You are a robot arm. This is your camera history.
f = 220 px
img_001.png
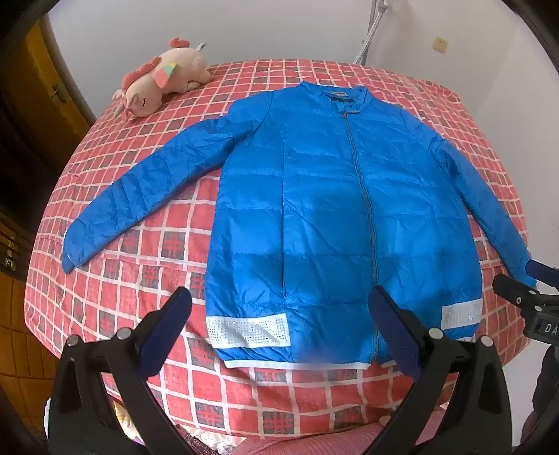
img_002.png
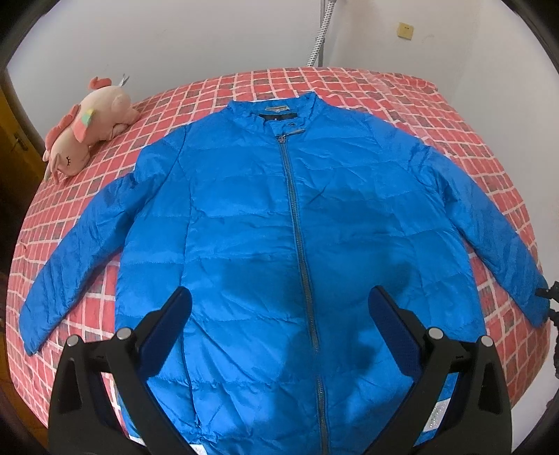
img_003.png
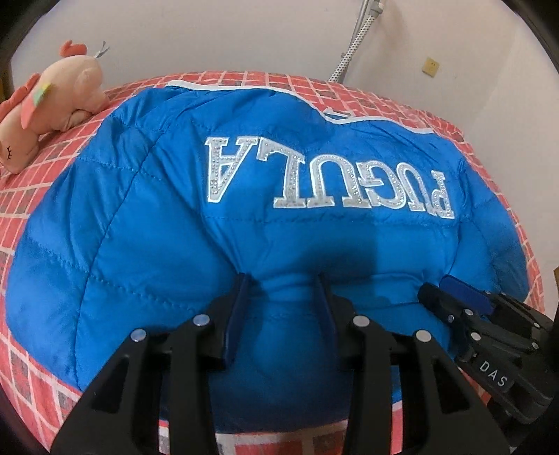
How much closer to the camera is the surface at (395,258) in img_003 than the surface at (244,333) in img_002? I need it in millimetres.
52 mm.
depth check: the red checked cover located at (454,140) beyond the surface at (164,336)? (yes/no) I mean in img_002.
Yes.
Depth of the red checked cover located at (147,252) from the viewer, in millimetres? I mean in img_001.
299 mm.
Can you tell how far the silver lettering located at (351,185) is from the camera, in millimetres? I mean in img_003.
137 mm.
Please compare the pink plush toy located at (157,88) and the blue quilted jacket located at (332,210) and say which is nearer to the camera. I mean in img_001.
The blue quilted jacket.
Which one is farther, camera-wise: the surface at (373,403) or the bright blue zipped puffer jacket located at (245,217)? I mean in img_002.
The bright blue zipped puffer jacket located at (245,217).
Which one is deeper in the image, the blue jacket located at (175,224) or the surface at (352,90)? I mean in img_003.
The surface at (352,90).
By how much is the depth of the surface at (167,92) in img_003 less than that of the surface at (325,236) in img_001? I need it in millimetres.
124 mm.
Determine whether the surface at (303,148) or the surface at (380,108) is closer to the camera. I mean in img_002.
The surface at (303,148).
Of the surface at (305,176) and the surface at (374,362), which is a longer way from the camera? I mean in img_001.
The surface at (305,176).
